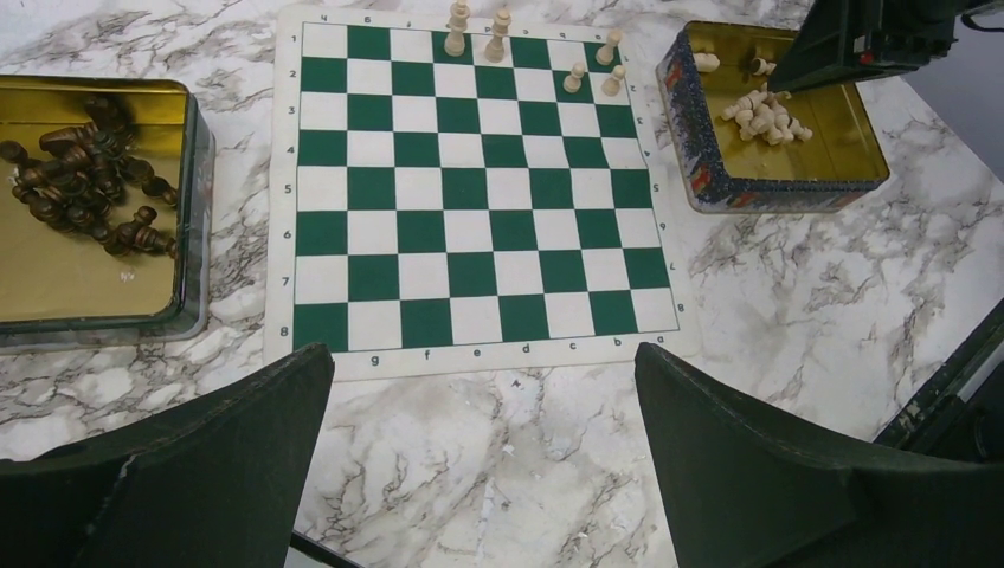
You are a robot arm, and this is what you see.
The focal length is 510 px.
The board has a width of 13.0 in.
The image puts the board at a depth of 15.9 in.
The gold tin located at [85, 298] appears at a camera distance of 13.3 in.
